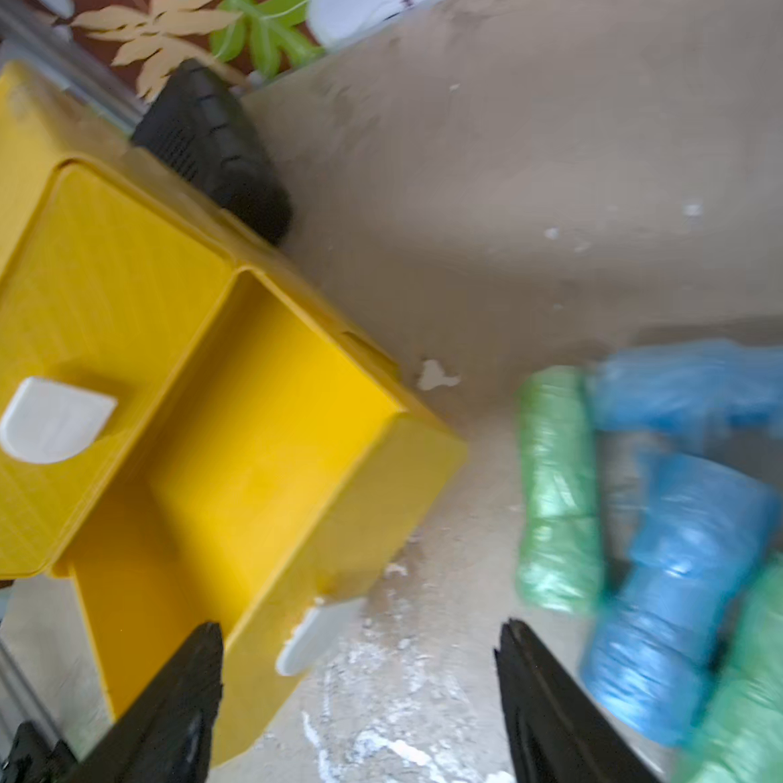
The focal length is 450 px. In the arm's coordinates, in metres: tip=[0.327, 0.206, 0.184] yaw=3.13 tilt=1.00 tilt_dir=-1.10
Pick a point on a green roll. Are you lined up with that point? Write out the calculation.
Green roll: at (563, 557)
Spot straight below the gripper: (561, 612)
Error right in the picture ≈ 0.013 m
Error up in the picture ≈ 0.023 m
Picture right, in the arm's axes = (cos(yaw), sin(yaw)) = (cos(3.13), sin(3.13)) = (-1.000, 0.012)
Picture up, in the arm's axes = (-sin(yaw), cos(yaw)) = (-0.012, -1.000)
Move = error right * picture right + error up * picture up = 0.013 * (-1.000, 0.012) + 0.023 * (-0.012, -1.000) = (-0.013, -0.023) m
Goal = tip + move = (0.327, 0.206) + (-0.013, -0.023) = (0.314, 0.183) m
Length of the move = sqrt((-0.013)^2 + (-0.023)^2) = 0.026 m
Lined up (within 0.02 m)? 0.026 >= 0.02, so no
